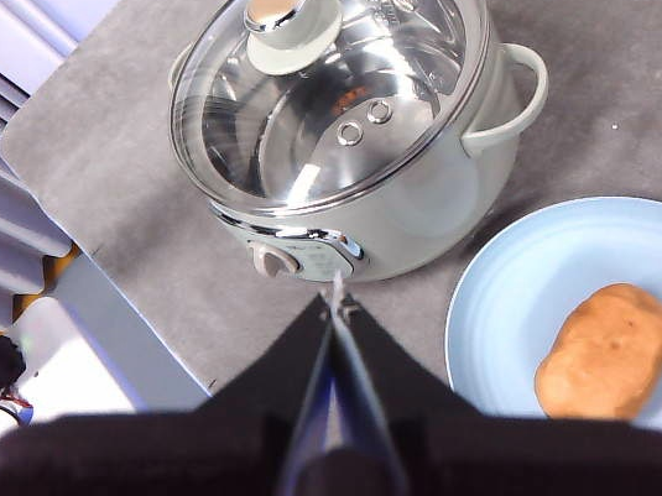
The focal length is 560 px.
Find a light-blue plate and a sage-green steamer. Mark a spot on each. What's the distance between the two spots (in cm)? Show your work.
Light-blue plate: at (524, 275), depth ≈ 38.9 cm
Sage-green steamer: at (449, 200), depth ≈ 36.4 cm
Offset across the image ≈ 7.7 cm
Depth offset = 38.9 - 36.4 = 2.5 cm
Distance = √(offset across the image² + depth offset²) = √(7.7² + 2.5²) = 8.1 cm
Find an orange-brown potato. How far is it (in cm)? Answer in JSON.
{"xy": [609, 351], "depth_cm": 30.6}
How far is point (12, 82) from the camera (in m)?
1.356
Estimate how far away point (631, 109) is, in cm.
42.4
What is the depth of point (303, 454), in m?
0.086
